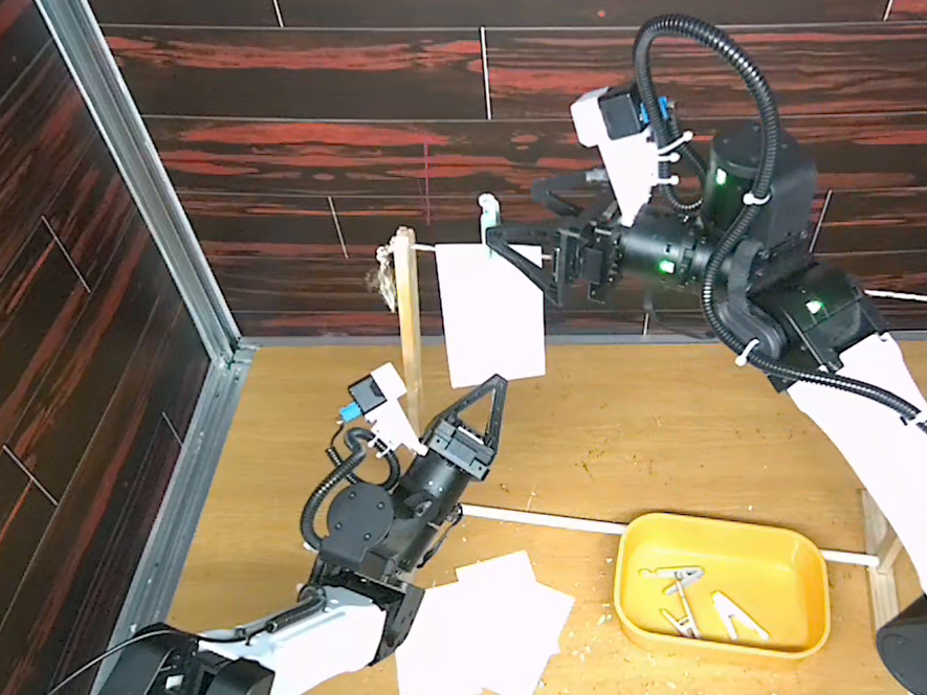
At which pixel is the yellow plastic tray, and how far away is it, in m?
(703, 583), 0.961 m
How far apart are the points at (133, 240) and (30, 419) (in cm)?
30.6
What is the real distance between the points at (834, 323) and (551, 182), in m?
0.265
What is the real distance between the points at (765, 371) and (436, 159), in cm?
62.9
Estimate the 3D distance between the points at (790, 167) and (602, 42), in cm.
47.4
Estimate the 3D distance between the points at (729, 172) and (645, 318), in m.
0.737
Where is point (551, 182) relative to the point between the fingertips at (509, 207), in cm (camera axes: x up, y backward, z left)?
2.7, -2.1, -3.4
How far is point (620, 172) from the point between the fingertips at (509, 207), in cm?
11.1
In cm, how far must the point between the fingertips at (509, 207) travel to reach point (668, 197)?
13.3
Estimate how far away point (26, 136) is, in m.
0.812
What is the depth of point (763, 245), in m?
0.509
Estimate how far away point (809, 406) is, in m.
0.521
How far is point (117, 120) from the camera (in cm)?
93.2
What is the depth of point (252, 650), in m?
0.503
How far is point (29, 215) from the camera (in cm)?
81.0
